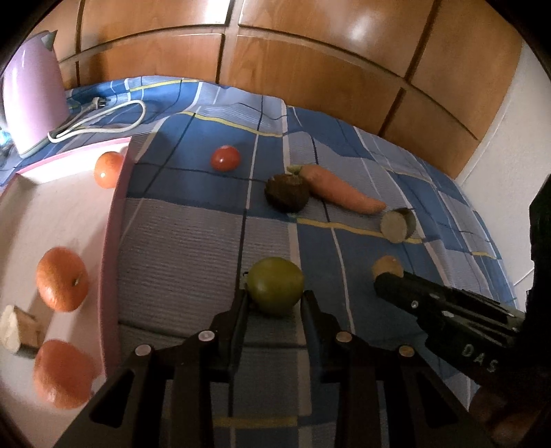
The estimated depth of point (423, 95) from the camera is 0.318 m.
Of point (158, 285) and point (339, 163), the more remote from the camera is point (339, 163).
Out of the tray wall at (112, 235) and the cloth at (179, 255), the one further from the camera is the cloth.
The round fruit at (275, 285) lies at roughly 0.111 m from the camera.
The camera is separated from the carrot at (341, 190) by 0.199 m.
